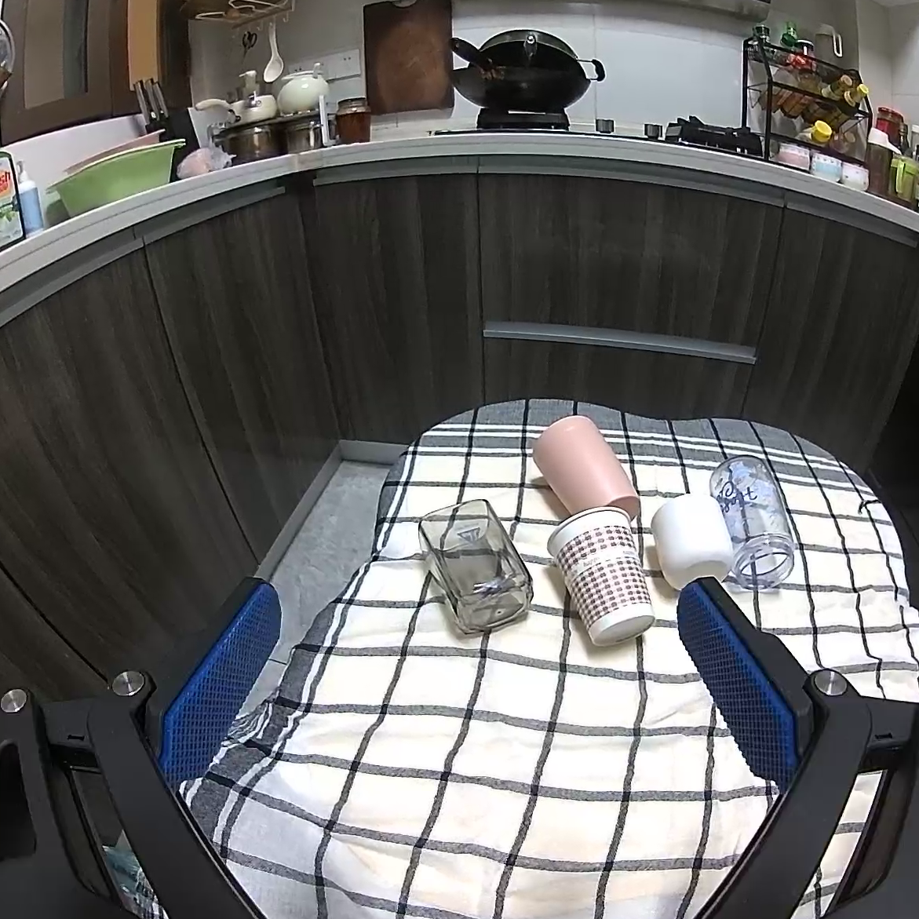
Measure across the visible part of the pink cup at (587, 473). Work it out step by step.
Physical span ≈ 6.8 cm
Endpoints: (555, 493), (616, 456)
Span in pixels = √((616 - 555)² + (493 - 456)²) = 71 px
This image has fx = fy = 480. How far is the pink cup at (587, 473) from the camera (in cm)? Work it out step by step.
Depth = focal length · physical span / span in pixels = 480 · 6.8 / 71 = 46.0 cm
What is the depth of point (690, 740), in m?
0.274
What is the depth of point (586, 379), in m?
1.020
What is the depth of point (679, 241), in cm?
80.4
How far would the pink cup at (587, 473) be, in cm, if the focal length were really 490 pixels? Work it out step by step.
Depth = focal length · physical span / span in pixels = 490 · 6.8 / 71 = 46.9 cm
